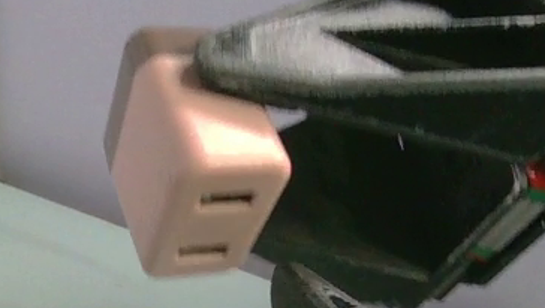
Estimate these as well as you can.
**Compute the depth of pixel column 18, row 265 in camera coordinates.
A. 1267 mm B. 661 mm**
B

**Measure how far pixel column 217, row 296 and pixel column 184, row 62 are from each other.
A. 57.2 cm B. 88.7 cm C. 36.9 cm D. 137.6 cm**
A

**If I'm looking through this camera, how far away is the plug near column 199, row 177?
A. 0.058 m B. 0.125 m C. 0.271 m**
B

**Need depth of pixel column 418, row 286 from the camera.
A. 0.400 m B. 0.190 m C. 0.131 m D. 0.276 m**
B

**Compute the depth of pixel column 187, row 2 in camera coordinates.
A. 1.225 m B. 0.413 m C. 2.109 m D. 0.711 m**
D

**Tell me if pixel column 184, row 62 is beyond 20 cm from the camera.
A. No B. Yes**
A

